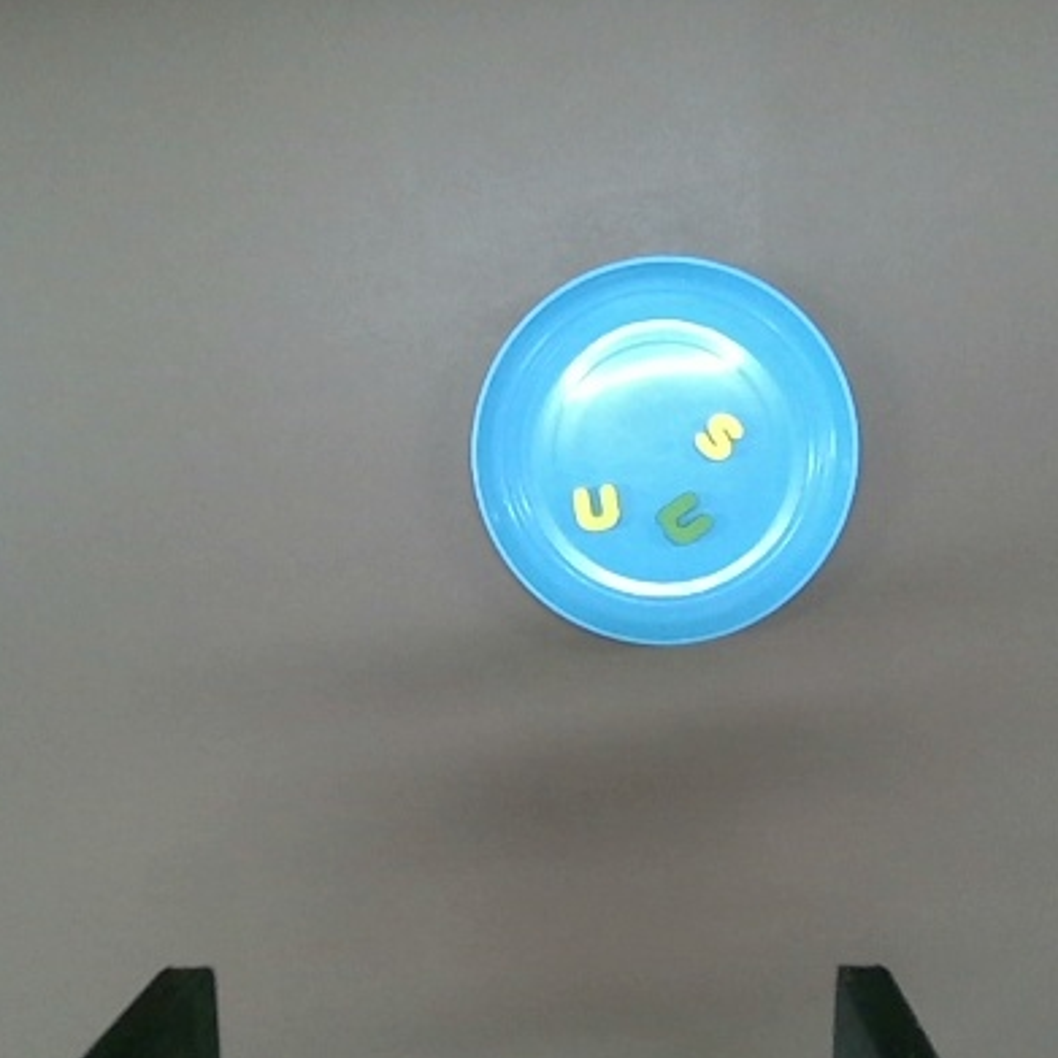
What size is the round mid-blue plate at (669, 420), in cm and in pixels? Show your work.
Real span ≈ 19.6 cm
Opposite edges: (664, 258), (664, 642)
Span in the image = 642 − 258 = 384 px
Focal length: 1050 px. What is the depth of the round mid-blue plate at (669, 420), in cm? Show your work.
Depth = focal length × real span / span in the image = 1050 × 19.6 / 384 = 53.6 cm
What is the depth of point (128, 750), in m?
0.593
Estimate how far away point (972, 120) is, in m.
0.529
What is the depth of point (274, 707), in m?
0.587
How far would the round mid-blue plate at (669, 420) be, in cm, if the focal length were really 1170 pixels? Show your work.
Depth = focal length × real span / span in the image = 1170 × 19.6 / 384 = 59.7 cm
